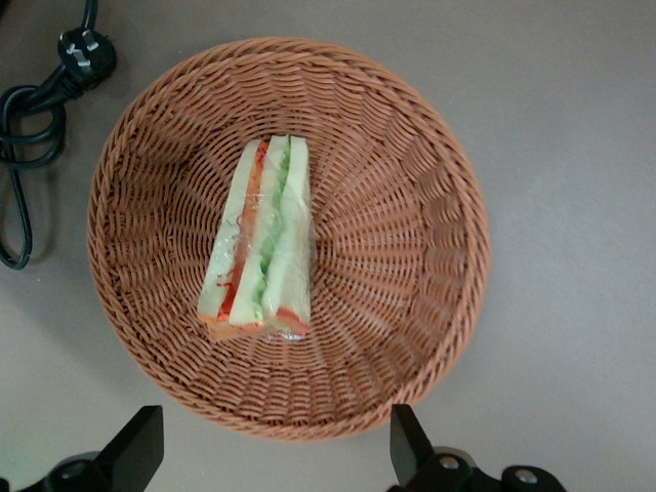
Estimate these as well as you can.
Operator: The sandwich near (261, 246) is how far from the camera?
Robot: About 0.231 meters
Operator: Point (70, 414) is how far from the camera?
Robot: About 0.406 meters
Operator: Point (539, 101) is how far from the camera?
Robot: About 0.287 meters
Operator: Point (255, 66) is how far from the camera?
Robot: About 0.263 meters
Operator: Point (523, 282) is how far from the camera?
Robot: About 0.315 meters
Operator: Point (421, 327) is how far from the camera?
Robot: About 0.300 meters
